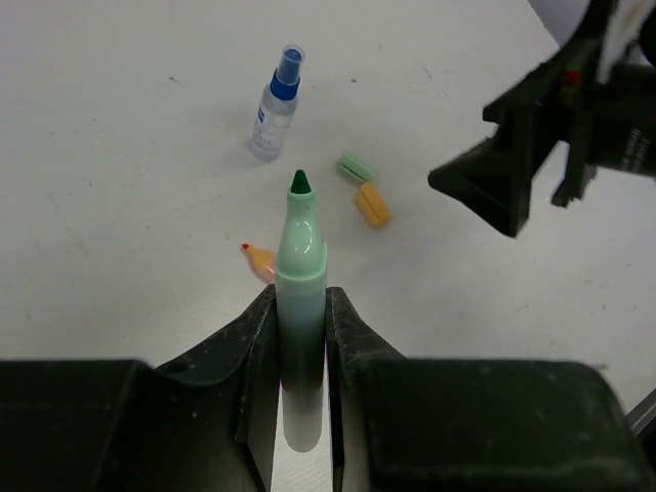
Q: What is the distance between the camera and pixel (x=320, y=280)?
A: Maybe 112 millimetres.
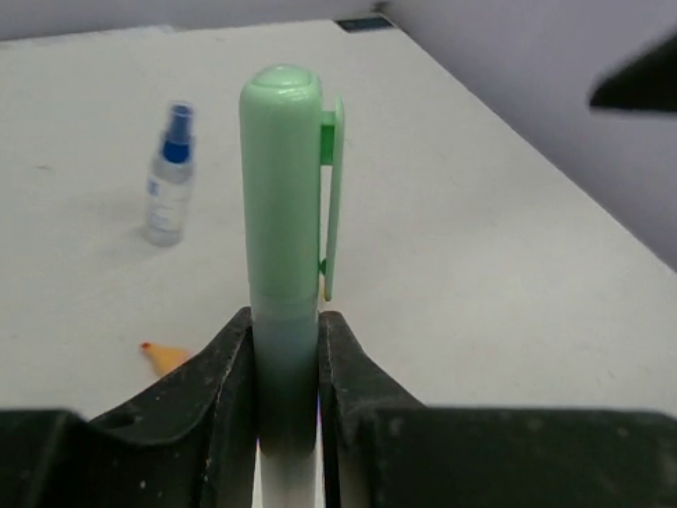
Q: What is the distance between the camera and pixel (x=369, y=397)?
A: Maybe 87 millimetres.
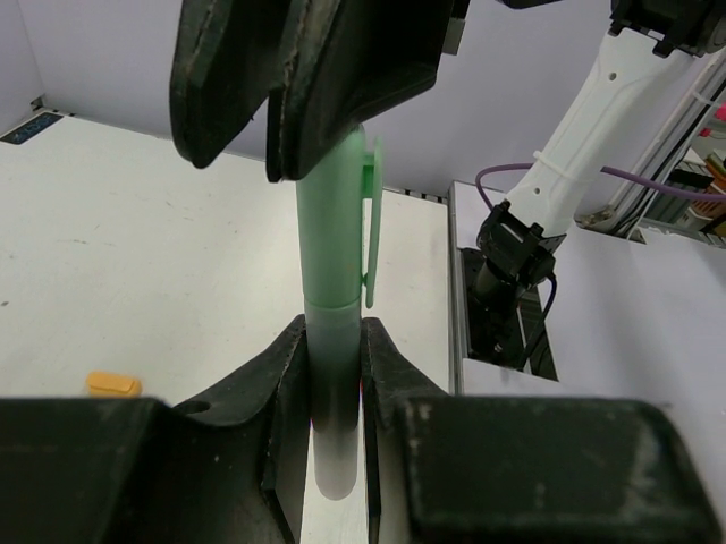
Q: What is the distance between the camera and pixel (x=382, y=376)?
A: Maybe 92 millimetres.
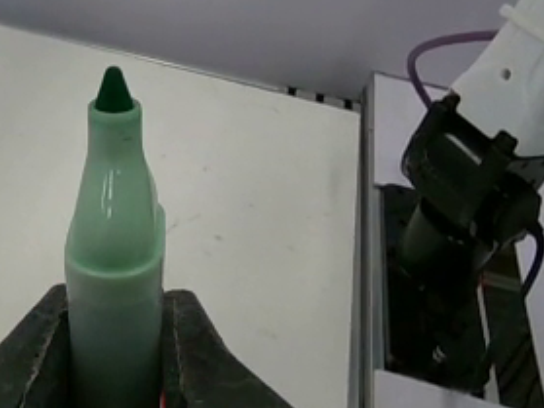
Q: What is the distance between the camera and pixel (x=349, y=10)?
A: Maybe 786 millimetres.
